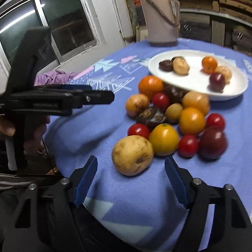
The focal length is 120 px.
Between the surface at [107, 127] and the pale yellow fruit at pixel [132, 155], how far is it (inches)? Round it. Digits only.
4
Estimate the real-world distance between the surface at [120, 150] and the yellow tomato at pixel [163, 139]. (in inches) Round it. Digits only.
2
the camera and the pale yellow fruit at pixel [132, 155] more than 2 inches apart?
yes
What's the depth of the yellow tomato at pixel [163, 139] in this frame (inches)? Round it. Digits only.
5
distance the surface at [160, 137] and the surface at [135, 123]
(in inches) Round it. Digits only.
3
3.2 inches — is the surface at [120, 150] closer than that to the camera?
no
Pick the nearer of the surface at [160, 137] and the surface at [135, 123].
surface at [160, 137]
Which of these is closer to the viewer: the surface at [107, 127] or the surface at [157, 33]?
surface at [107, 127]
